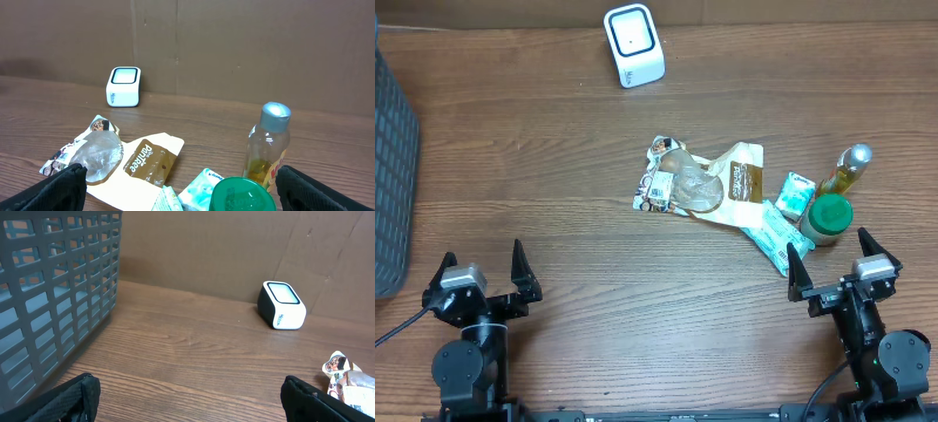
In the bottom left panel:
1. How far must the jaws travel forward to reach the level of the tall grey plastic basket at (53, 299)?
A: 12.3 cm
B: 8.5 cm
A
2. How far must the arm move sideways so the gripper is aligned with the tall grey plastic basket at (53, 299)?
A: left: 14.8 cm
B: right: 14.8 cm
A
